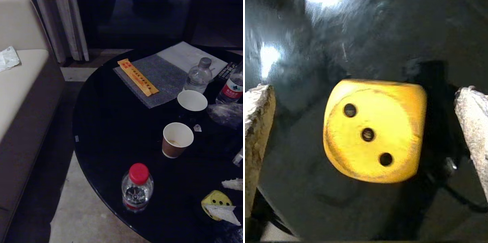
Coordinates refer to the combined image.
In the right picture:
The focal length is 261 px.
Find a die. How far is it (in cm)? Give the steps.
Pixel: (374, 130)
Endpoints: (367, 182), (378, 80)
Span in the image = √((378 − 367)² + (182 − 80)²) = 103 px
Actual span ≈ 5.0 cm
Distance from the camera = focal length × actual span / span in the image = 261 × 5.0 / 103 = 12.7 cm
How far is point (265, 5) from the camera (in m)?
0.197
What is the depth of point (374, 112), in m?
0.119
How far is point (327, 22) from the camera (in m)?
0.184
